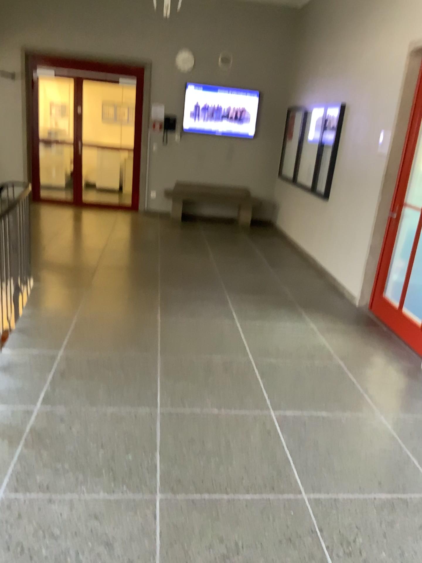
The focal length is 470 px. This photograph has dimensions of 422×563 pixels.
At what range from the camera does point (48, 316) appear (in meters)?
3.71

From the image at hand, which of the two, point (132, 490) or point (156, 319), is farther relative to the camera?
point (156, 319)

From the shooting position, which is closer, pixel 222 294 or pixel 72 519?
pixel 72 519

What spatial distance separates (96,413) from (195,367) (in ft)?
2.62

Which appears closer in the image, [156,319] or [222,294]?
[156,319]

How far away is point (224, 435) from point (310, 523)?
65cm

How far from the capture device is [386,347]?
12.4 ft

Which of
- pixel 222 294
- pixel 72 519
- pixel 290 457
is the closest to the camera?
pixel 72 519

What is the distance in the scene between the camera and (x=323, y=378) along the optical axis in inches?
127

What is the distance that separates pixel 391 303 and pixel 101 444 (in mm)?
3005

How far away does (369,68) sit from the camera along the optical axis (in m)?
4.75

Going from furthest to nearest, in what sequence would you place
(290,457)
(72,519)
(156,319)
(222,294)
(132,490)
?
(222,294) > (156,319) > (290,457) > (132,490) > (72,519)

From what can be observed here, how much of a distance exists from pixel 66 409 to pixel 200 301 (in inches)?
75.2

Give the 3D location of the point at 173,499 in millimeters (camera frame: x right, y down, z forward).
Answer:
(-162, 995, 2094)

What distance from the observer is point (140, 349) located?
3.35 meters

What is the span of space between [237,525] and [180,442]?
564 millimetres

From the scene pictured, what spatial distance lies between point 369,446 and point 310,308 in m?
1.98

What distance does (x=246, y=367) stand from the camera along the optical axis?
10.7 ft

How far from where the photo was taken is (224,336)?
12.1 ft

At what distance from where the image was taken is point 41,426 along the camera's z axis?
2.46m

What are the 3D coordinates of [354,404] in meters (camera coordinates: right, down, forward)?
(0.90, 0.81, 2.94)

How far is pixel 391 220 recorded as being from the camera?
447 centimetres

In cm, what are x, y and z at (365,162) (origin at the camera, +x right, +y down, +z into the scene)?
(157, -114, 478)
